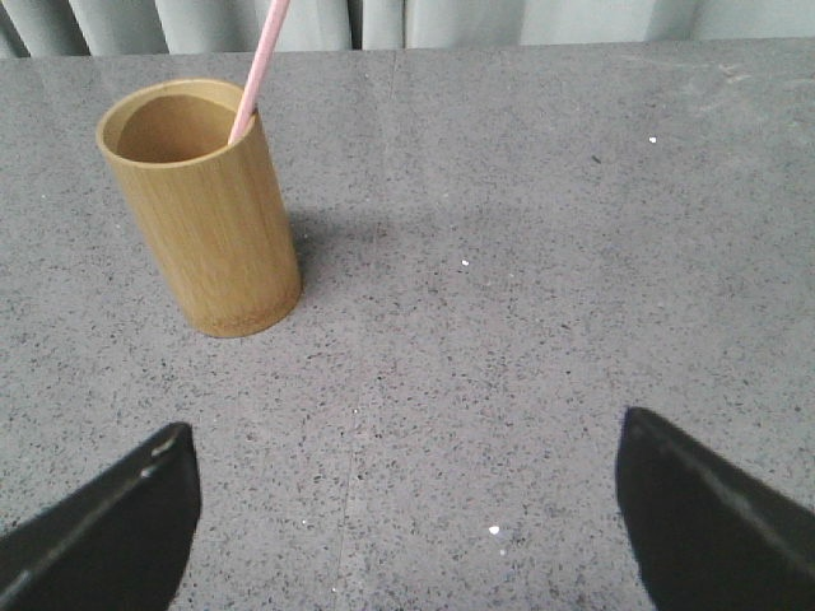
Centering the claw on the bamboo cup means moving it 10.1cm to the left and 0.7cm up.
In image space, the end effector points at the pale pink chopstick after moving up.
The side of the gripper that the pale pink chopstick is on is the left.
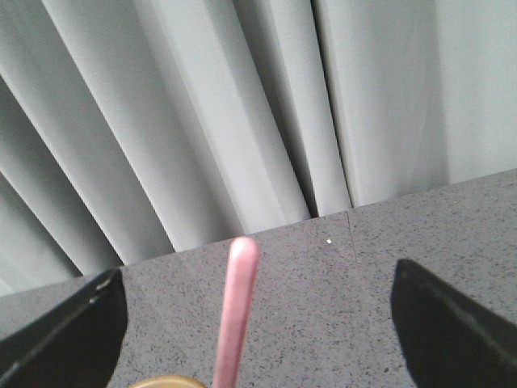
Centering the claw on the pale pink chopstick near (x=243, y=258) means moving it 0.6cm to the left and 1.9cm up.
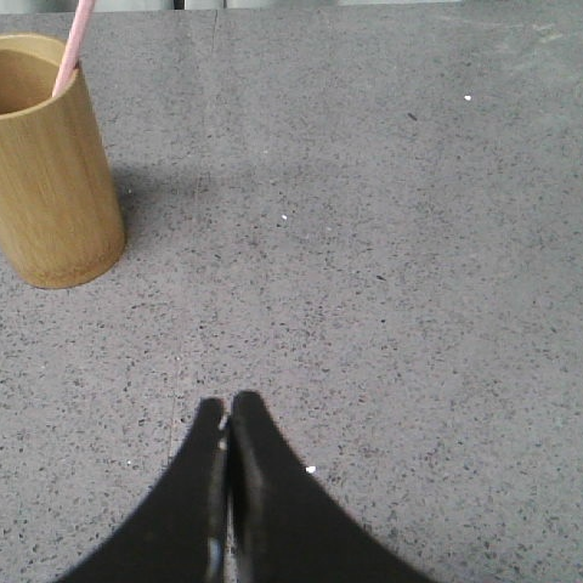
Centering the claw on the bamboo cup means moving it 10.2cm to the left and 2.7cm up.
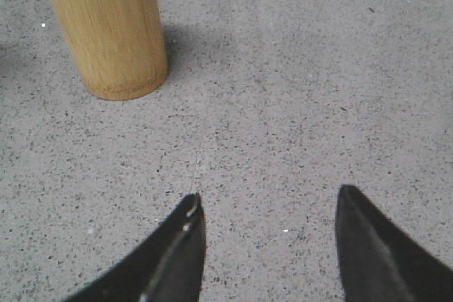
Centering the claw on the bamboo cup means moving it 12.0cm to the left and 2.9cm up.
